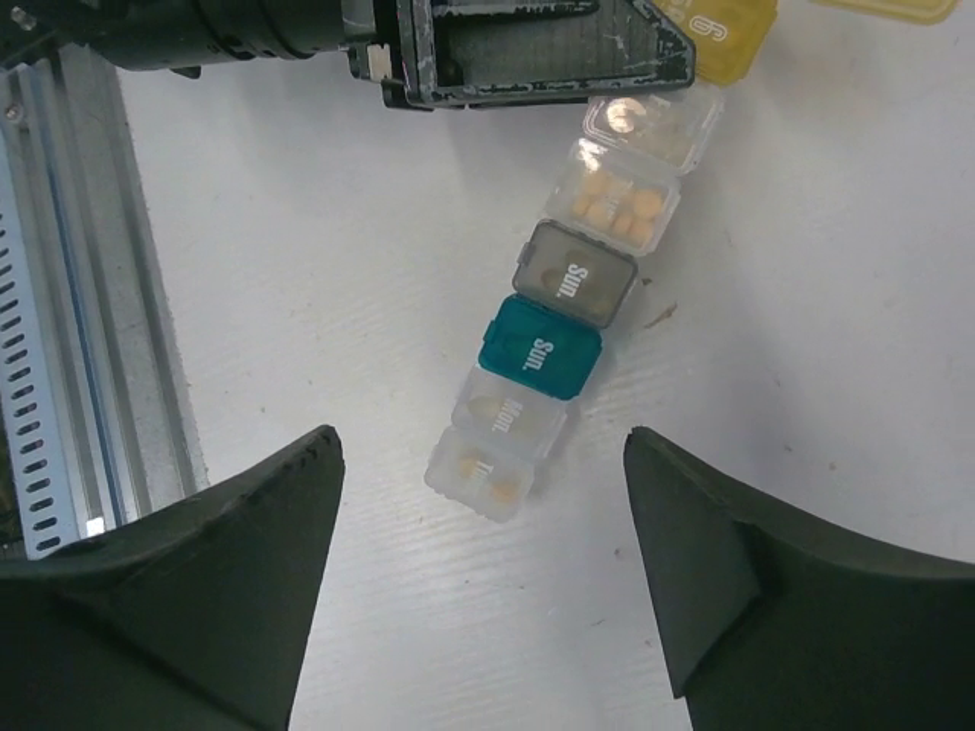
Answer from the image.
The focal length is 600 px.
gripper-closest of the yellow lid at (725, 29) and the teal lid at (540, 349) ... teal lid
